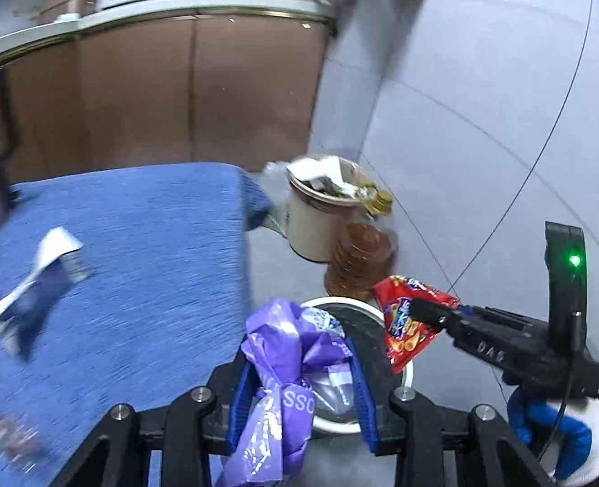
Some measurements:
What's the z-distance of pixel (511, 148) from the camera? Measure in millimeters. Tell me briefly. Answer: About 355 millimeters from the camera.
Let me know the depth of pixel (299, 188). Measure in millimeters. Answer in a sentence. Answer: Pixel (299, 188) sits about 746 millimeters away.
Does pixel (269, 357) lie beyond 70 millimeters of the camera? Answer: Yes.
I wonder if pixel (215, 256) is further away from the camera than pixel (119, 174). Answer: No.
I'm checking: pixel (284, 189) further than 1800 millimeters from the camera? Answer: No.
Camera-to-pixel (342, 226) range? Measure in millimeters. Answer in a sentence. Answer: I'd estimate 744 millimeters.
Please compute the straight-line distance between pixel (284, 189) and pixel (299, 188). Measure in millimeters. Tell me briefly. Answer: Around 149 millimeters, point to point.
